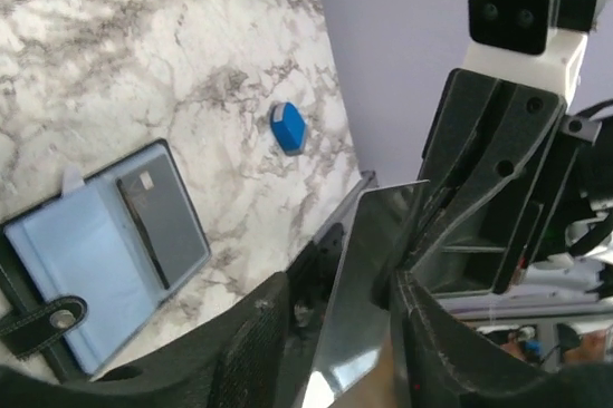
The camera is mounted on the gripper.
**Question:** Distance from the jaw tips to the card holder at x=86, y=259 along the approach axis (cm)?
**Answer:** 8.2

**Question:** Should the hand be moved left or right to match up with the card holder at x=86, y=259?
**Answer:** left

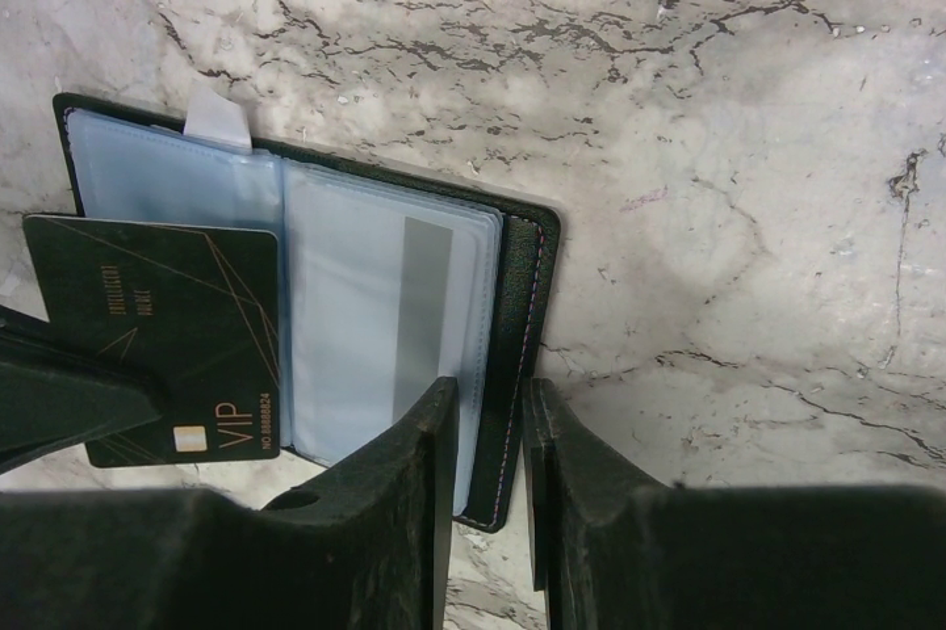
**Question:** Distance from the jaw tips to the black credit card at x=160, y=292 along the approach axis (cm)?
**Answer:** 2.0

**Question:** Should the hand be moved left or right to match up with the black credit card at x=160, y=292?
**Answer:** left

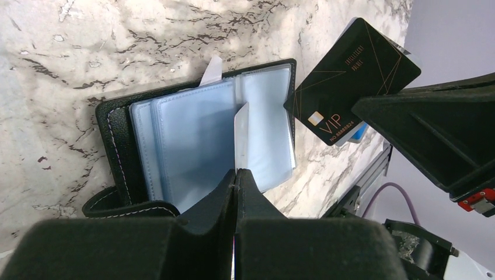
**Question:** Distance from the jaw tips to the black card at x=365, y=68 along the approach axis (cm)?
**Answer:** 6.7

**Question:** Should the hand be moved left or right to match up with the strap at x=104, y=206?
**Answer:** left

